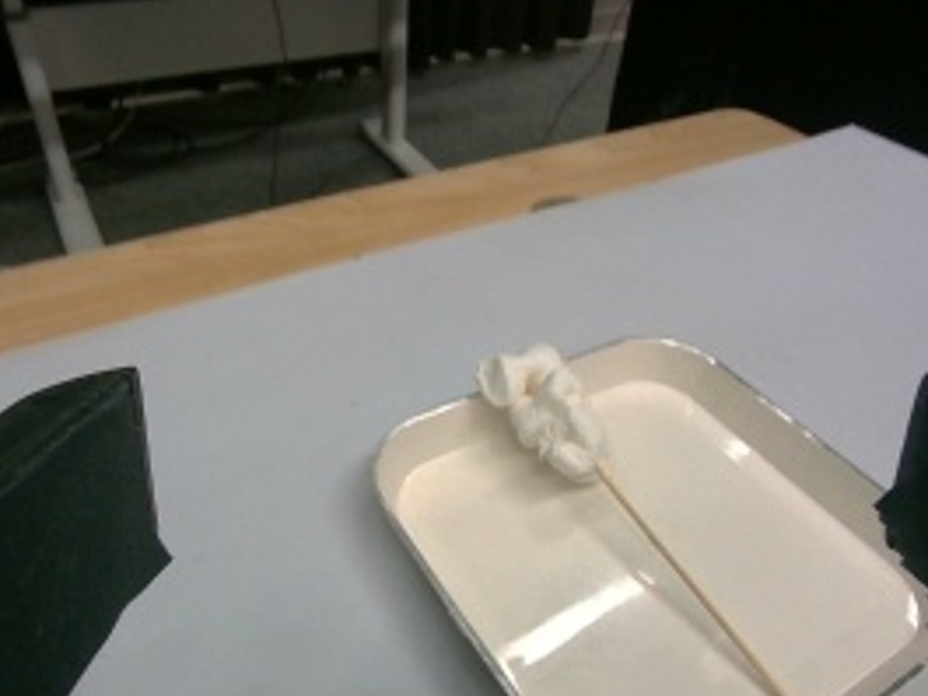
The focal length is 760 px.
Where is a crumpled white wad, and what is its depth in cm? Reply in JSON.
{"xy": [541, 410], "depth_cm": 26.0}
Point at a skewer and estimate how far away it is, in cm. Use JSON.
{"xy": [688, 578], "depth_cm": 23.8}
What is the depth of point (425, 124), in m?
1.955
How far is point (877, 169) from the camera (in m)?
0.488
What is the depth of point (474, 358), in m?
0.323
